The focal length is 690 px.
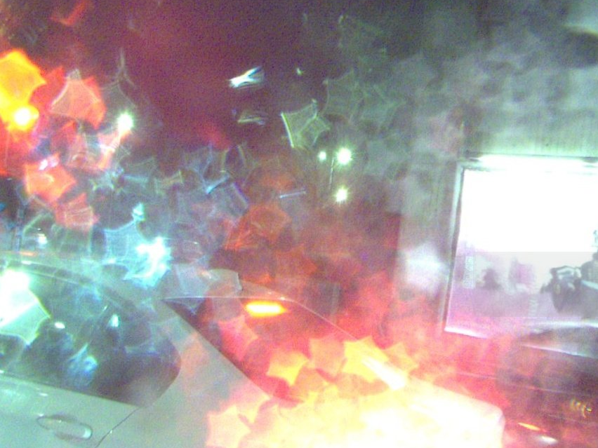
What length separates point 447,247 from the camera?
11199mm

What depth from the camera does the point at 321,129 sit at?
124 ft

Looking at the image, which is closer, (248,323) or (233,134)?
(248,323)

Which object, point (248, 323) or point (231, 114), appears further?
point (231, 114)

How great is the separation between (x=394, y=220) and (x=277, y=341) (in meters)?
13.9

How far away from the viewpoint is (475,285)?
10843 mm

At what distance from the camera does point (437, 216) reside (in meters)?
11.3

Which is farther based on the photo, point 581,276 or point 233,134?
point 233,134

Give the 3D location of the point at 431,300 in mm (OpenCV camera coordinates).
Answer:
(2100, 1186, 11223)

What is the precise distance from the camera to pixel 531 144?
10804mm

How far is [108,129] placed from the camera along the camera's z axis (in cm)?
7382

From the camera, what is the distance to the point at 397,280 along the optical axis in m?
11.5

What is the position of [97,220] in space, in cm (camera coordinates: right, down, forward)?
(-1935, -32, 6505)

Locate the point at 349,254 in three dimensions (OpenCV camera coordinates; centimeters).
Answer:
(111, 69, 1576)

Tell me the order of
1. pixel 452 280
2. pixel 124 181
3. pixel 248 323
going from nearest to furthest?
pixel 248 323, pixel 452 280, pixel 124 181

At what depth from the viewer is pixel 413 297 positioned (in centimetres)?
1135

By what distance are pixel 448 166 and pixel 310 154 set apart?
2702cm

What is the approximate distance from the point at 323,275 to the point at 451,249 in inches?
167

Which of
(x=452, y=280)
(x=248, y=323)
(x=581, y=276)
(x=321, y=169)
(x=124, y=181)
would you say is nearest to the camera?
(x=248, y=323)

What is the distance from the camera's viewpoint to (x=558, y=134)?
10.7 metres

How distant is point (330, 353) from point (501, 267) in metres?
8.03

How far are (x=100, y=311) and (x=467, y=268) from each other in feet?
29.5

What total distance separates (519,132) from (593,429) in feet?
24.1
